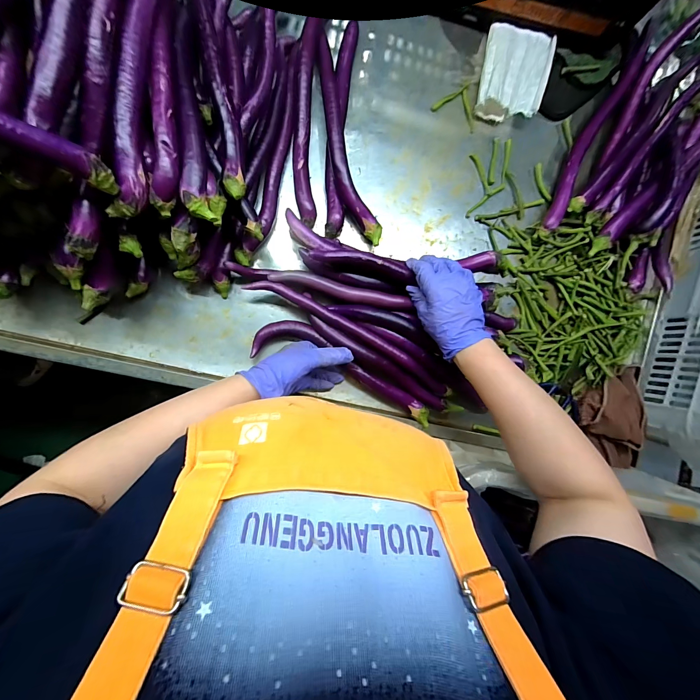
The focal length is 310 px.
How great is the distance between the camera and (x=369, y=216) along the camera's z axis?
491 mm

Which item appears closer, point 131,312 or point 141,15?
point 141,15

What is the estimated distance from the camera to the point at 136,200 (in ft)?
1.11

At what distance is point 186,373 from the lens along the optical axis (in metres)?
0.47

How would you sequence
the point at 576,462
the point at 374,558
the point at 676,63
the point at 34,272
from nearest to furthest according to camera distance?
the point at 374,558 < the point at 576,462 < the point at 34,272 < the point at 676,63

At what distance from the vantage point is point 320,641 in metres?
0.14

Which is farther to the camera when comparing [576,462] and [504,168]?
[504,168]

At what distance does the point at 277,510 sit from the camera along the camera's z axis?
185mm

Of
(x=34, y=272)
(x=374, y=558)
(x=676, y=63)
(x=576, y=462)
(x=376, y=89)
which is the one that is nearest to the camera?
(x=374, y=558)

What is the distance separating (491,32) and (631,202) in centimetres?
38.8

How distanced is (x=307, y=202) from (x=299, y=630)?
0.49 metres

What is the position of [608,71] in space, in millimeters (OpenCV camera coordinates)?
(472, -509, 571)

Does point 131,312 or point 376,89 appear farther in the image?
point 376,89

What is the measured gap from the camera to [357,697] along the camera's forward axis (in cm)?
12.4

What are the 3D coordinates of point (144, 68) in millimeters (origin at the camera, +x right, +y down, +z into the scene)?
(-216, -296, 328)

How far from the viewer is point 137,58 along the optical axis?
0.32m

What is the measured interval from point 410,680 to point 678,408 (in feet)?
2.41

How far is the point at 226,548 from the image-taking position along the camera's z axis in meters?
0.16

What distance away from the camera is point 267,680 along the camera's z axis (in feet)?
0.42

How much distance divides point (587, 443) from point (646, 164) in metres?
0.58

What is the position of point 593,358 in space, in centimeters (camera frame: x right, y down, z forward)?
(43.9, 1.6, 56.3)

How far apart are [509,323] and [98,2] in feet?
2.06

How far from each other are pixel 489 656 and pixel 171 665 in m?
0.15
